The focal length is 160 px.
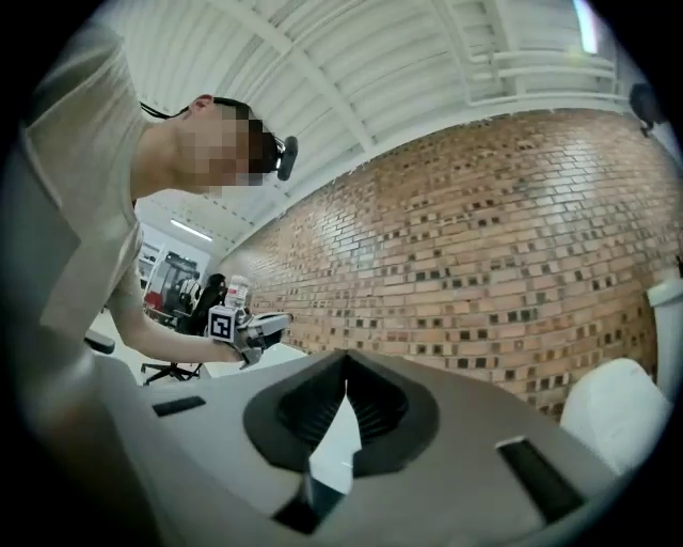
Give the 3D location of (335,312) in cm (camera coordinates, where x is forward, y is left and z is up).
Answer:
(107.7, 4.9, -26.9)

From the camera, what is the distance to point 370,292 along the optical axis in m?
0.960

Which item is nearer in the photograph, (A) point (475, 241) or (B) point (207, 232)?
(A) point (475, 241)

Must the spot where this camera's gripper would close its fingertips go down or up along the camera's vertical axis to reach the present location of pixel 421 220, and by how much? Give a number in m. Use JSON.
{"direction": "up", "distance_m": 0.378}

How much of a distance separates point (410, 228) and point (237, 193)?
3473 mm

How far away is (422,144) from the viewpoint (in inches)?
45.36

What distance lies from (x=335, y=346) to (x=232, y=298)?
1609 millimetres

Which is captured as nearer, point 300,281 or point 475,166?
point 475,166

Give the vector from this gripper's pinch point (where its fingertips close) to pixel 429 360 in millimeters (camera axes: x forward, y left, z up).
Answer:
(522, -401, -345)

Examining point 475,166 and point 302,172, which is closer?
point 475,166

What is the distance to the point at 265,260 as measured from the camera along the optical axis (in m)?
2.236

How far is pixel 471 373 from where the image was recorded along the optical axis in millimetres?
502

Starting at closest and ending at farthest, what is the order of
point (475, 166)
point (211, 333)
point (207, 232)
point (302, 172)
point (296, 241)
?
1. point (211, 333)
2. point (475, 166)
3. point (296, 241)
4. point (302, 172)
5. point (207, 232)

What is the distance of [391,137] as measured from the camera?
147.5cm

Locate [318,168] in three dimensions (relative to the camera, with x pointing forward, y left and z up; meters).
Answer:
(2.237, 0.378, 1.630)

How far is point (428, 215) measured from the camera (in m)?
0.896

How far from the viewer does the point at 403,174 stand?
1.150 meters

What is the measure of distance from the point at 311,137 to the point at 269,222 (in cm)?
169.0

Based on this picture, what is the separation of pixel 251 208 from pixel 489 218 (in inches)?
158.45

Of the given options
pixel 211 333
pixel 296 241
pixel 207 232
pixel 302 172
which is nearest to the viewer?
pixel 211 333

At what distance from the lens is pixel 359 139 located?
5.159ft

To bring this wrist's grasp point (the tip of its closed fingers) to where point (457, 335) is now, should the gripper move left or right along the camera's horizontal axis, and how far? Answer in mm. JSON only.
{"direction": "right", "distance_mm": 511}

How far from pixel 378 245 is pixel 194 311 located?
1.667 meters

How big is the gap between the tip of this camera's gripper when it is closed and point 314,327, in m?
1.124

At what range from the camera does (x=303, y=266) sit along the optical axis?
153.5 centimetres

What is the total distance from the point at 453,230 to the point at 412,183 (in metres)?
0.533

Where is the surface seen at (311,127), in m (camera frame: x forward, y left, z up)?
(1.609, 0.402, 1.838)
